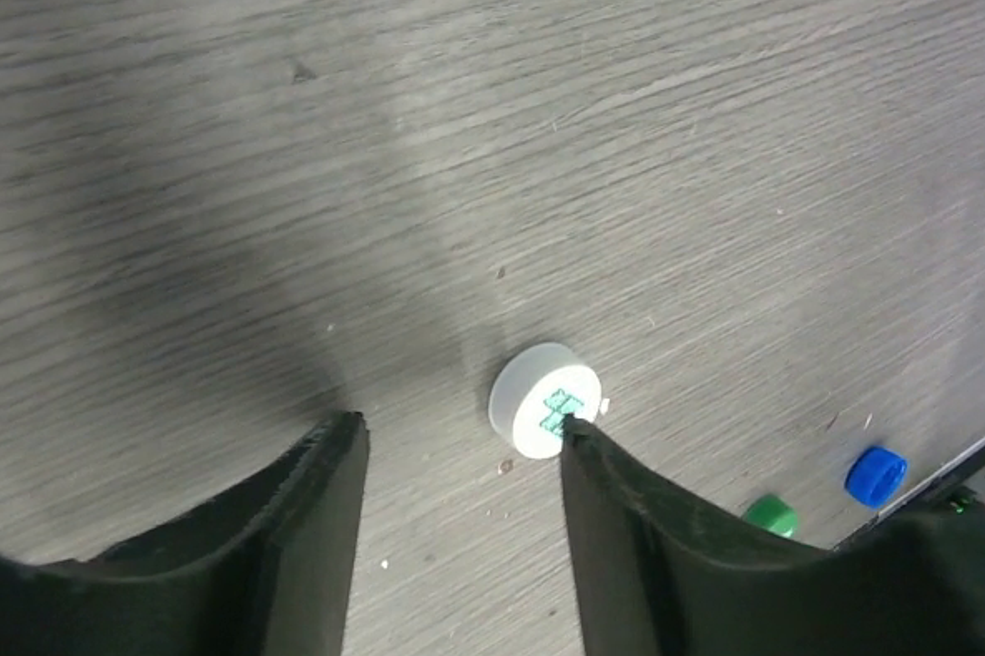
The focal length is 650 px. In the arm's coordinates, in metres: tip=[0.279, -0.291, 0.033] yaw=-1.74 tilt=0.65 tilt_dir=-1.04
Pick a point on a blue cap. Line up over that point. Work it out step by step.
Blue cap: at (876, 477)
Where the gripper would land: (425, 393)
Gap right in the image ~ 0.242 m
Gap up in the image ~ -0.118 m
Image right, in the arm's axes = (cos(yaw), sin(yaw)) = (cos(-1.74), sin(-1.74)) = (-0.168, -0.986)
Image up, in the arm's axes = (-sin(yaw), cos(yaw)) = (0.986, -0.168)
Move = gap right * image right + gap up * image up = 0.242 * (-0.168, -0.986) + (-0.118) * (0.986, -0.168) = (-0.157, -0.219) m
New position = tip + move = (0.279, -0.291) + (-0.157, -0.219) = (0.122, -0.510) m
Distance to move = sqrt((-0.157)**2 + (-0.219)**2) = 0.269 m
Lined up already (within 0.02 m)? 0.269 >= 0.02, so no
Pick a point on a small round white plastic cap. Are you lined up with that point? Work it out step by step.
Small round white plastic cap: at (547, 386)
Where the gripper would land: (425, 393)
Gap right in the image ~ 0.028 m
Gap up in the image ~ 0.000 m
Image right, in the arm's axes = (cos(yaw), sin(yaw)) = (cos(-1.74), sin(-1.74)) = (-0.168, -0.986)
Image up, in the arm's axes = (-sin(yaw), cos(yaw)) = (0.986, -0.168)
Move = gap right * image right + gap up * image up = 0.028 * (-0.168, -0.986) + 0.000 * (0.986, -0.168) = (-0.005, -0.028) m
New position = tip + move = (0.279, -0.291) + (-0.005, -0.028) = (0.274, -0.319) m
Distance to move = sqrt((-0.005)**2 + (-0.028)**2) = 0.028 m
Lined up (within 0.02 m)? 0.028 >= 0.02, so no
